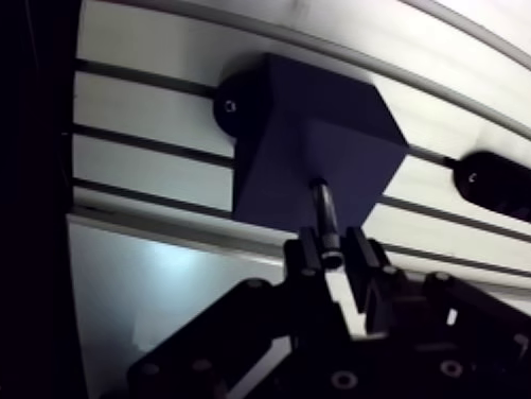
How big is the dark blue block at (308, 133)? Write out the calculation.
Physical span ≈ 9.9 cm
Edges: (282, 230), (326, 70)
Span in the image = √((326 - 282)² + (230 - 70)²) = 166 px
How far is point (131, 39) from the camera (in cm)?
22.2
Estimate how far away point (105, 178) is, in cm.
29.3
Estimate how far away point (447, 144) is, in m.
0.28
